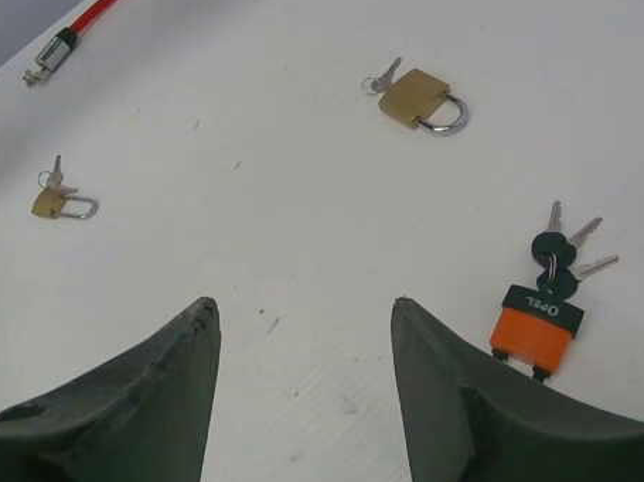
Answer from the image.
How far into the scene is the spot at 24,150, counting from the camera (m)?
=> 0.628
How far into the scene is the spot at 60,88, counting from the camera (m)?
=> 0.669
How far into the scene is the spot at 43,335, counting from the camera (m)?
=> 0.479
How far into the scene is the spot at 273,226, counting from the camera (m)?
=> 0.460
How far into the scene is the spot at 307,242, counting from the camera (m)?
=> 0.442
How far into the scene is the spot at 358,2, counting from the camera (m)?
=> 0.571
